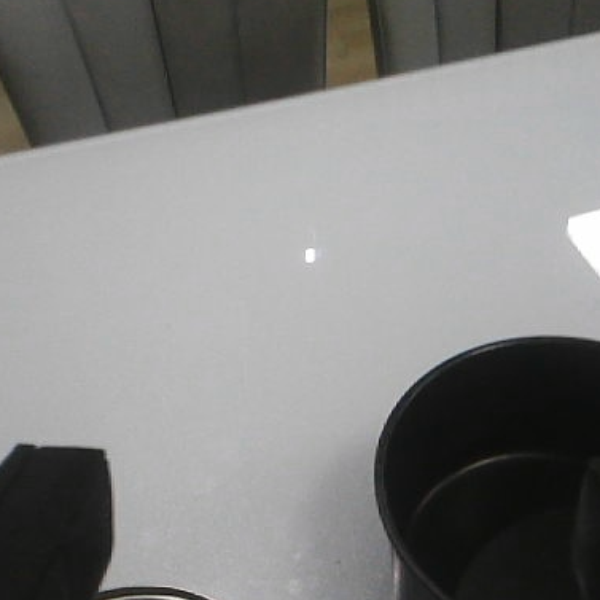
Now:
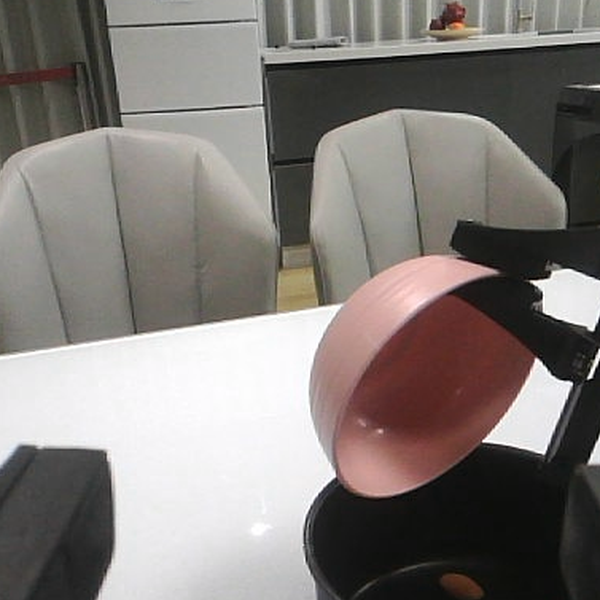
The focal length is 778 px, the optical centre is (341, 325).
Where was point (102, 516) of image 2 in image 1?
on the gripper
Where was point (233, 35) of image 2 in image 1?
out of view
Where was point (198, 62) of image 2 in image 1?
out of view
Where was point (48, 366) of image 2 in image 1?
[75, 169]
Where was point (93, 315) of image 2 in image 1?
[122, 73]
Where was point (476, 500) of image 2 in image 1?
[570, 407]
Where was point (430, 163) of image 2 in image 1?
out of view
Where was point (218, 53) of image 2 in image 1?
out of view
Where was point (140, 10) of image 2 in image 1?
out of view
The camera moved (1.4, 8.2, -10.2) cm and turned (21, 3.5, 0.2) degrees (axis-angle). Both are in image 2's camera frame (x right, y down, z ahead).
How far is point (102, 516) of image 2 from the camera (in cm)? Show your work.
Same point in image 1: it moves with the camera, so can't triangulate
Depth by eye ≈ 10.0 cm
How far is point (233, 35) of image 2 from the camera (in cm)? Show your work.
Same point in image 1: out of view, so can't triangulate
Depth by eye ≈ 300.8 cm
